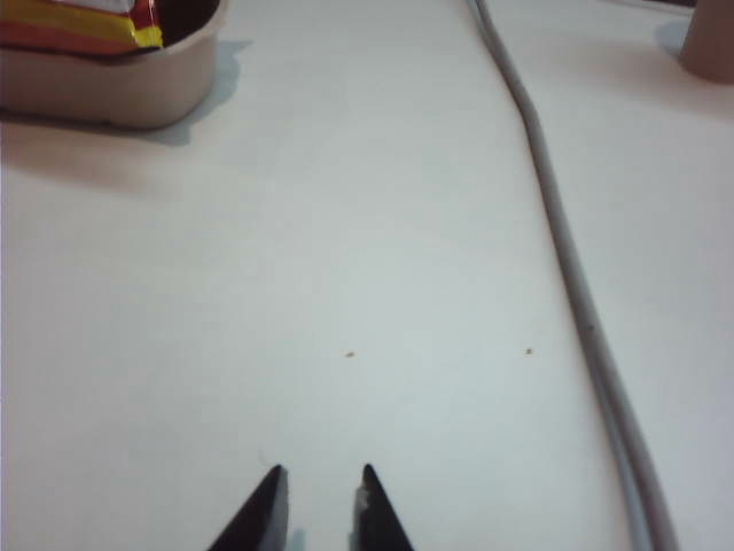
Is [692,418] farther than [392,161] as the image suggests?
No

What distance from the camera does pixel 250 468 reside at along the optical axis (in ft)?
0.56

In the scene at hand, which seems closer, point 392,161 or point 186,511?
point 186,511

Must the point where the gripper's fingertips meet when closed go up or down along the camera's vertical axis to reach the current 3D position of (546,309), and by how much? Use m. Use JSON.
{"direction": "up", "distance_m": 0.022}

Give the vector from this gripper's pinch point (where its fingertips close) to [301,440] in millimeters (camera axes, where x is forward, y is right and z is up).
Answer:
(83, -16, -20)

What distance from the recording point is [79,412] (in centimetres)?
18.5

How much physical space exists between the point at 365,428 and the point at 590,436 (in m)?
0.08

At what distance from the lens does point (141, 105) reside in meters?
0.28

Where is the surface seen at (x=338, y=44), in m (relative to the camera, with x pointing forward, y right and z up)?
(0.382, -0.025, 0.167)

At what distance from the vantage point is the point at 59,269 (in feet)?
0.76

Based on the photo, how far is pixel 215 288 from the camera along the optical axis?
0.22 meters

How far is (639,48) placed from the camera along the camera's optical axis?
37.7 cm

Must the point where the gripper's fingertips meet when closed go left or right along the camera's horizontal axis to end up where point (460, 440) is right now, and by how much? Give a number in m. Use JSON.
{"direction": "right", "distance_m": 0.039}

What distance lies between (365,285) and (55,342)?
0.12m

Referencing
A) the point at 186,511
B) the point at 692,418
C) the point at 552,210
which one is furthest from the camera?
the point at 552,210

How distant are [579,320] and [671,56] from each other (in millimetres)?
265

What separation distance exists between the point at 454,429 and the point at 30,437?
146mm

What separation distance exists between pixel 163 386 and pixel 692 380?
0.642ft

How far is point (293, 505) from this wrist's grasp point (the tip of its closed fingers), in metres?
0.08

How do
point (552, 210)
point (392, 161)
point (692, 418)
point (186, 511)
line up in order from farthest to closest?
1. point (392, 161)
2. point (552, 210)
3. point (692, 418)
4. point (186, 511)

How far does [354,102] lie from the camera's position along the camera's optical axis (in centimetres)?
32.7

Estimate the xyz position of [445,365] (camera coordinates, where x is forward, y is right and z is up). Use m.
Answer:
(0.199, 0.027, -0.035)

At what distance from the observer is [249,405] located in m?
0.19

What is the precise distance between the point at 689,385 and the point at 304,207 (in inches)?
7.14

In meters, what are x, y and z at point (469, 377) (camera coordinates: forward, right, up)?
(0.196, 0.036, -0.039)

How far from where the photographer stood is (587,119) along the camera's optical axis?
314 millimetres
